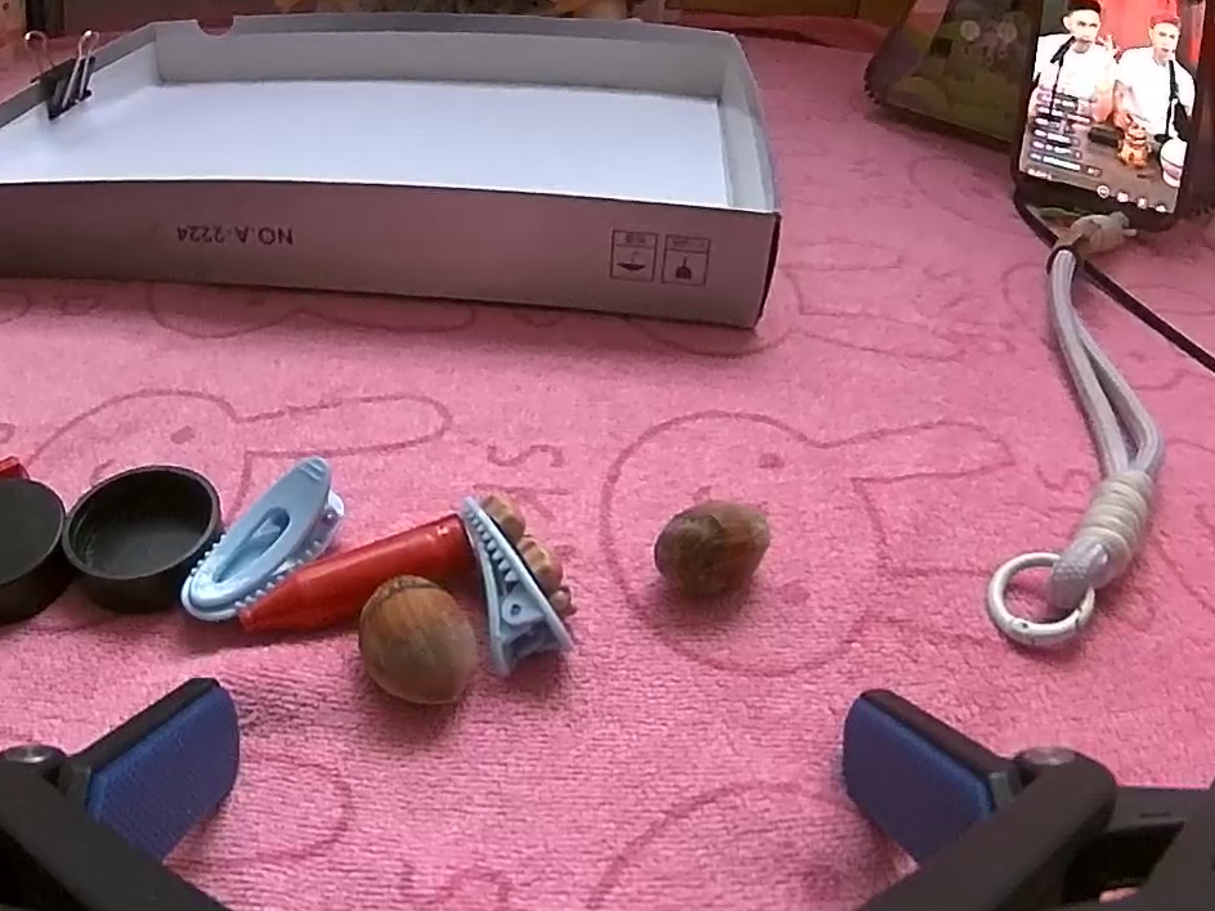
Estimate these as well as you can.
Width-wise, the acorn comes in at 2.2 centimetres.
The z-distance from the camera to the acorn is 15.7 centimetres.
